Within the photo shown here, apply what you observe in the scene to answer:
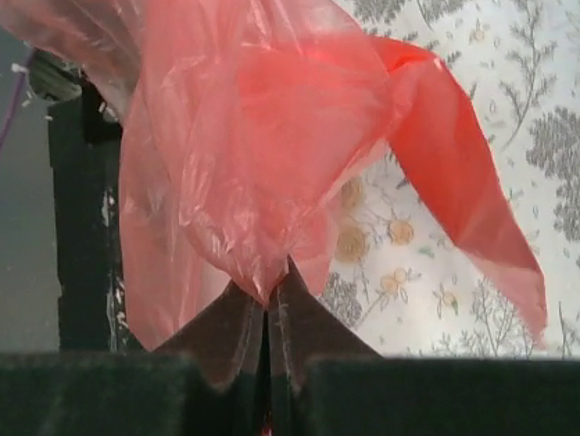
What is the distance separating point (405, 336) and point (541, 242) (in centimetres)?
11.2

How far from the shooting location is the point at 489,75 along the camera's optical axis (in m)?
0.40

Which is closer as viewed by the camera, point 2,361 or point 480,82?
point 2,361

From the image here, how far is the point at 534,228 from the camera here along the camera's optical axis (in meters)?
0.37

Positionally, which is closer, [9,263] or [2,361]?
[2,361]

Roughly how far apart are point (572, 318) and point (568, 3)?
0.741 ft

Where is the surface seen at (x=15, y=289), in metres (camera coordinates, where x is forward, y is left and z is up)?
(0.493, 0.251, -0.065)

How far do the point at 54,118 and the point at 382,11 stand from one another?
1.060 feet

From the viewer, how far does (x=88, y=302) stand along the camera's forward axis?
0.47 metres

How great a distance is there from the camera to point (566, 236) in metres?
0.37

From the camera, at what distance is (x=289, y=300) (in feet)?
0.34

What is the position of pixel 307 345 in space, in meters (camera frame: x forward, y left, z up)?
(0.083, -0.003, -0.019)

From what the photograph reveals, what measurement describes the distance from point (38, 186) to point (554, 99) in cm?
44.7

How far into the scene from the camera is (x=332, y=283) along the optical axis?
407 millimetres

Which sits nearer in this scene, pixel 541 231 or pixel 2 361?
pixel 2 361

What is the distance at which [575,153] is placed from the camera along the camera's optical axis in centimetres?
37.5

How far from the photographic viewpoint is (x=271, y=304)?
10.3 centimetres
